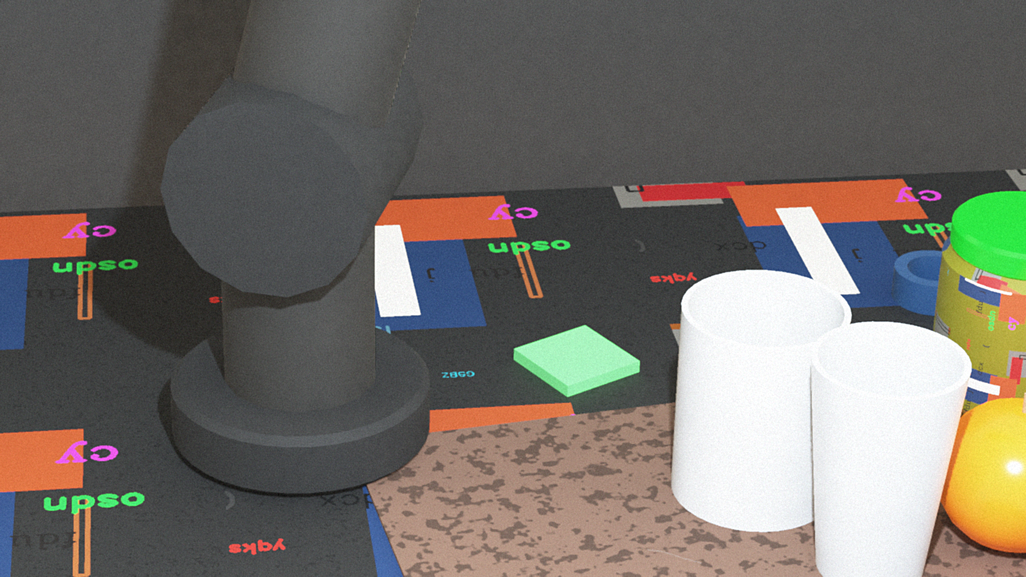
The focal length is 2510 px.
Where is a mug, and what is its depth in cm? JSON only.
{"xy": [749, 397], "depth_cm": 121.4}
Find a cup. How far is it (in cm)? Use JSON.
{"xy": [882, 444], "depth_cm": 115.3}
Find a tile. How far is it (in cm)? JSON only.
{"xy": [576, 361], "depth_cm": 138.8}
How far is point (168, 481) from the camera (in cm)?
128.2
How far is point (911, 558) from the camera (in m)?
1.196
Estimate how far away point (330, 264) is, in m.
1.210
